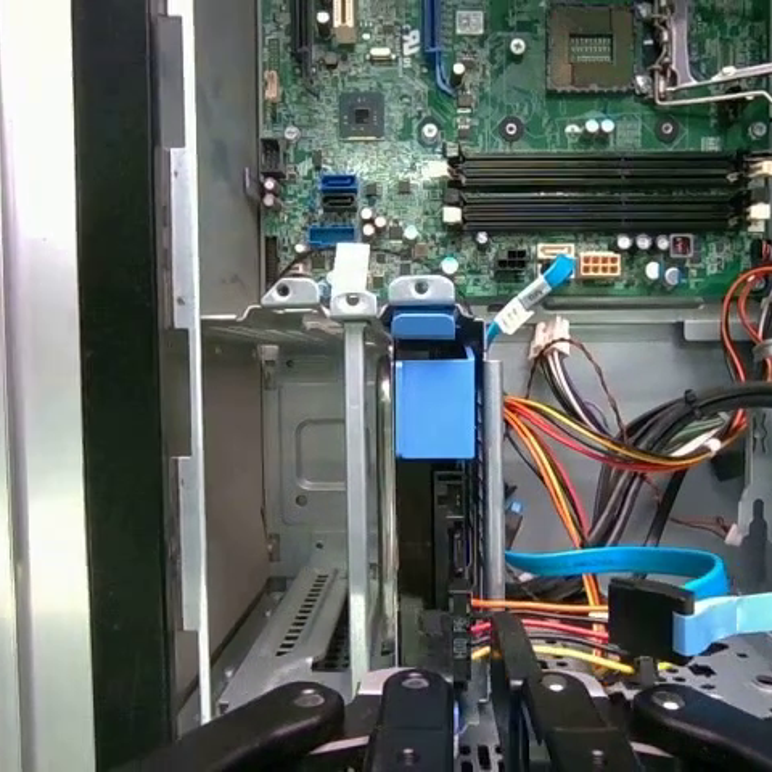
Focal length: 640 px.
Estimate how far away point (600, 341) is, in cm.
32.0
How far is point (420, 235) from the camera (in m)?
0.306
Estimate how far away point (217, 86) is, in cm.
25.1
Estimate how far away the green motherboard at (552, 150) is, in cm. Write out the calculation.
Physical size ≈ 24.2 cm
Edges: (261, 150), (766, 150)
Size in pixels = 766 − 261 = 505 px
Distance from the camera = focal length × physical size / size in pixels = 640 × 24.2 / 505 = 30.7 cm
